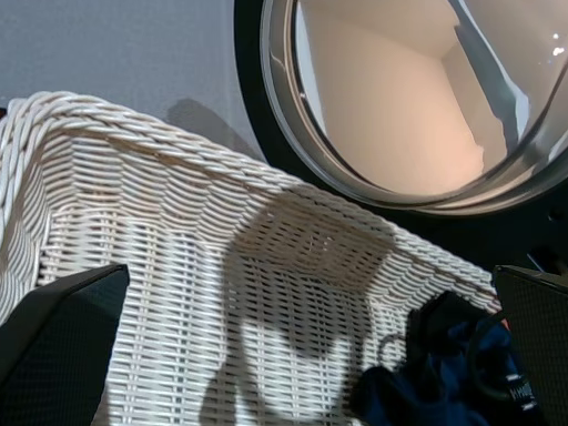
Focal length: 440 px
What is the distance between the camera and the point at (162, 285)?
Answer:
230 mm
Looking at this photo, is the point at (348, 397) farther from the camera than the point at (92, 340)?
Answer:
Yes
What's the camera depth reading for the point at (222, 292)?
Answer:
249 mm
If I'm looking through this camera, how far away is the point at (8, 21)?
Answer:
641 mm
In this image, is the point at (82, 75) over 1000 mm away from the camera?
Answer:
No
